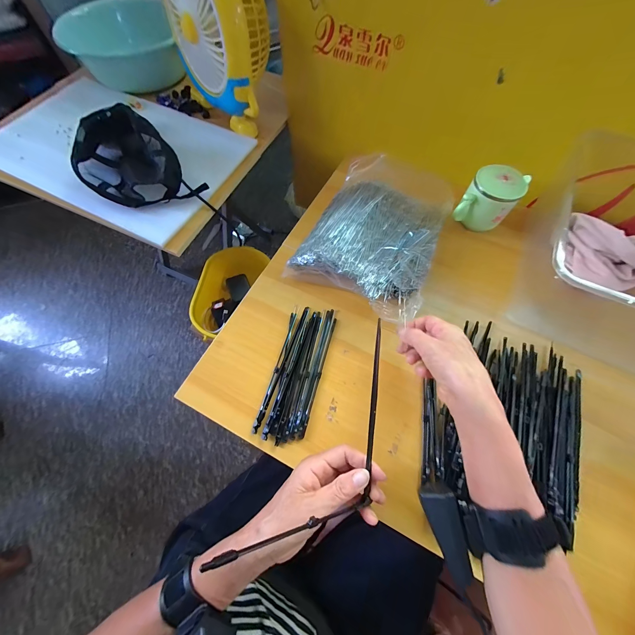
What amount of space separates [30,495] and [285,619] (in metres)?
0.88

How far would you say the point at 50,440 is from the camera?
31.00 inches

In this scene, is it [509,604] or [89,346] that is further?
[89,346]

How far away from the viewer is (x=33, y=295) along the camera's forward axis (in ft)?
3.26

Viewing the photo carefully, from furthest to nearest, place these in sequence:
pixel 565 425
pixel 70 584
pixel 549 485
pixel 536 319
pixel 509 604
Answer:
pixel 70 584 → pixel 536 319 → pixel 565 425 → pixel 549 485 → pixel 509 604

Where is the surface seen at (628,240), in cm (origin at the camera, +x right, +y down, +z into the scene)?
(47.4, -11.7, 40.9)

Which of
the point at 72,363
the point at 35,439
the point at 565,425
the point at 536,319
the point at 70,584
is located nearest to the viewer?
the point at 565,425

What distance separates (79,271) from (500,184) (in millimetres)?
1374

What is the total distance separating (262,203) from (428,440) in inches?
46.15

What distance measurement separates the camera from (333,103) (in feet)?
1.72

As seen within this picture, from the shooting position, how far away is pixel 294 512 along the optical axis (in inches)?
9.76

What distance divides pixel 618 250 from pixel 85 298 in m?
1.48

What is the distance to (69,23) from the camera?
56.5cm

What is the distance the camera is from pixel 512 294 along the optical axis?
0.44 metres

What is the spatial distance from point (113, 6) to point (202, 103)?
30.6 centimetres

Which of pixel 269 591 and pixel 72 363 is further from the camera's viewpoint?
pixel 72 363

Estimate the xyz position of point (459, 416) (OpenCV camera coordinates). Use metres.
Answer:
(0.136, 0.095, 0.256)

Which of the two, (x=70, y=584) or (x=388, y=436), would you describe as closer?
(x=388, y=436)

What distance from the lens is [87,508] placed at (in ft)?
2.42

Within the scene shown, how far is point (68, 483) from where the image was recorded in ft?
2.47

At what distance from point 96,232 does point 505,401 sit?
4.846 ft

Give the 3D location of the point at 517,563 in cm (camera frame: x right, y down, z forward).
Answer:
(15.2, 18.7, 20.4)

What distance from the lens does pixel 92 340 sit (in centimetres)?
94.0
